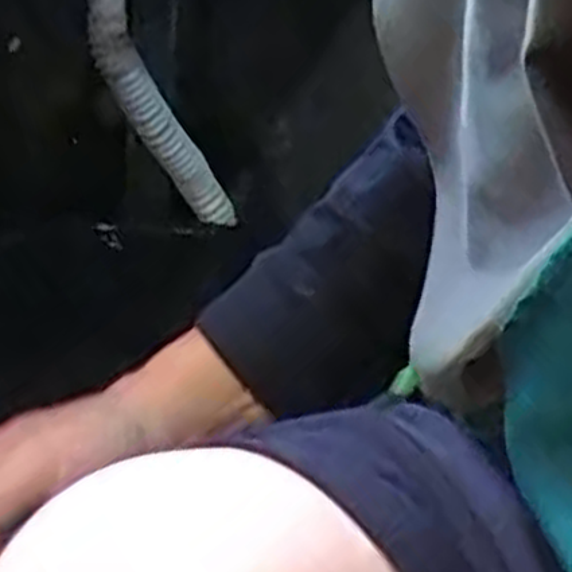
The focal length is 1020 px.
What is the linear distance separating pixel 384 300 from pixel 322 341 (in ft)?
0.108

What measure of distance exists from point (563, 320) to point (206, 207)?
78.1 cm

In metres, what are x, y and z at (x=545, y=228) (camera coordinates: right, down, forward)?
(0.064, -0.014, 0.254)

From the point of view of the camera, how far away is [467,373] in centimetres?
28.6

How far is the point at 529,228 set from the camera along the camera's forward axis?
0.264m

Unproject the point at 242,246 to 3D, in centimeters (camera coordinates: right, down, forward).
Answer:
(-4.4, -4.0, 105.8)

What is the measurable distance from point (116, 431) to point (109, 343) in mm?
591

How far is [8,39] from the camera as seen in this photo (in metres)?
0.984

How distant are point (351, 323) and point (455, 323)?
0.528 feet

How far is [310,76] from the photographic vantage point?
101.2cm

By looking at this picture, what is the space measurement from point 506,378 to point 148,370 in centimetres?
19.5

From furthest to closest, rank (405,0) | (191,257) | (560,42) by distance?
1. (191,257)
2. (405,0)
3. (560,42)

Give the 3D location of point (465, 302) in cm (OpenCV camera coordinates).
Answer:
(5.1, 0.5, 29.4)

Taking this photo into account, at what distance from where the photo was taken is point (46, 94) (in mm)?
1109

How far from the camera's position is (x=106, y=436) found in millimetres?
408

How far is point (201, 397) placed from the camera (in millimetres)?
430

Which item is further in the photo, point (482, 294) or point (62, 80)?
point (62, 80)

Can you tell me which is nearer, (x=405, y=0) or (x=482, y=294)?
(x=482, y=294)

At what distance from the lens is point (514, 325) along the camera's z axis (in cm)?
25.7

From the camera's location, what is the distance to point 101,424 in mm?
407

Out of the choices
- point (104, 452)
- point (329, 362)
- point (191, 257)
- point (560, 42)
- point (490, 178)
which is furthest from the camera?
point (191, 257)

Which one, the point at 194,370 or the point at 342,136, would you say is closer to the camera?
the point at 194,370

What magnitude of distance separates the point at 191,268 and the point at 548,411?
785 millimetres
